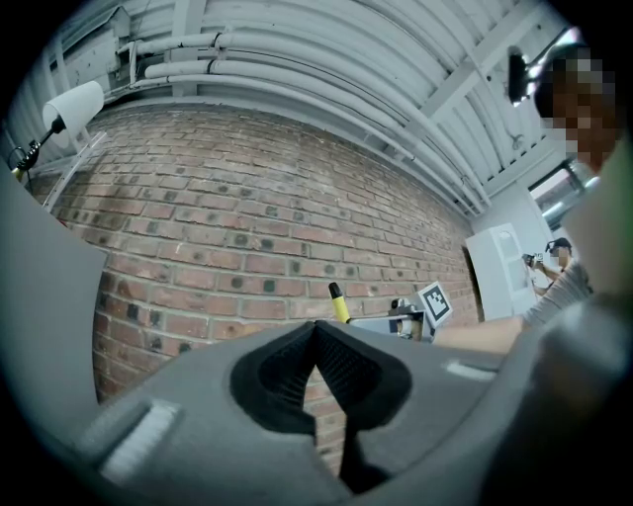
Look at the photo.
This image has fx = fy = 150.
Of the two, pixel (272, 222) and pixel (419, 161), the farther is pixel (419, 161).
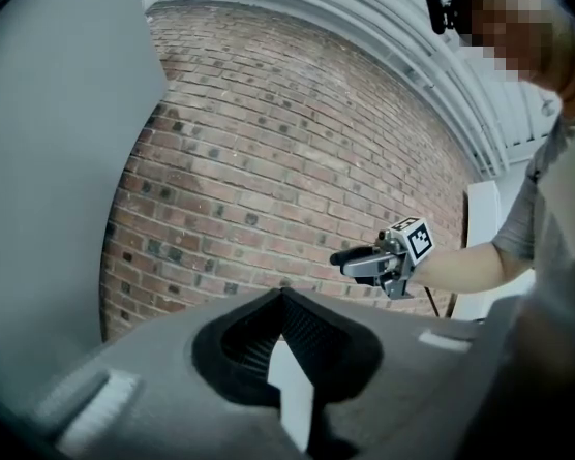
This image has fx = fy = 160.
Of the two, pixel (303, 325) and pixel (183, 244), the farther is pixel (183, 244).
